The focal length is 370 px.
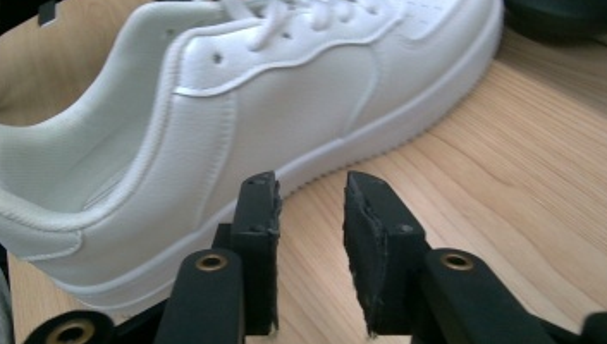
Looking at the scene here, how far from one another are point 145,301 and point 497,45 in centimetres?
24.8

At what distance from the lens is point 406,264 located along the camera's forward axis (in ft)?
0.25

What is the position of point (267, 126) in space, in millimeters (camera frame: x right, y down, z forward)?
(-15, -18, 150)

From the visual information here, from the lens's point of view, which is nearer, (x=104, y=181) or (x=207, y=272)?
(x=207, y=272)

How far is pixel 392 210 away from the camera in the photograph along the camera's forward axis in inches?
3.35

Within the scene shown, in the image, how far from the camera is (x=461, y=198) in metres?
0.18

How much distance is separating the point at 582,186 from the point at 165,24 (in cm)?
19.8

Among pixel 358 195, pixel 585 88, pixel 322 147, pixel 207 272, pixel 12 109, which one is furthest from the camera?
pixel 12 109

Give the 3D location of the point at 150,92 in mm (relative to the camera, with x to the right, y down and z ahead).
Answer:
(-73, -38, 174)

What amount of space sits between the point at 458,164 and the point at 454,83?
0.04 meters

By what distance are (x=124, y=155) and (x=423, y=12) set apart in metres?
0.16

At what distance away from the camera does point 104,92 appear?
16.6 centimetres

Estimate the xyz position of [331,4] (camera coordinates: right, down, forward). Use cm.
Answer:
(1.1, -7.1, 16.1)

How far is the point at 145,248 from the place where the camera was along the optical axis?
0.15 meters

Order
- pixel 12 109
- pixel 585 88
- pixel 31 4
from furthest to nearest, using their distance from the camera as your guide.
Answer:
pixel 31 4 → pixel 12 109 → pixel 585 88

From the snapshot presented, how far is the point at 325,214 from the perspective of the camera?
195 millimetres

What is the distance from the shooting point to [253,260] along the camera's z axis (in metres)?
0.08

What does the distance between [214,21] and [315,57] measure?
47 mm

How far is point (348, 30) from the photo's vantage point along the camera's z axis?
0.16 meters

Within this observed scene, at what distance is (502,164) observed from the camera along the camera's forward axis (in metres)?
0.19

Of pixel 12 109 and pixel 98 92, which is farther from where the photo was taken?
pixel 12 109

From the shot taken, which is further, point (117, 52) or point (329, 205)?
point (329, 205)

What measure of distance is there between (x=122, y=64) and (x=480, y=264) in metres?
0.16
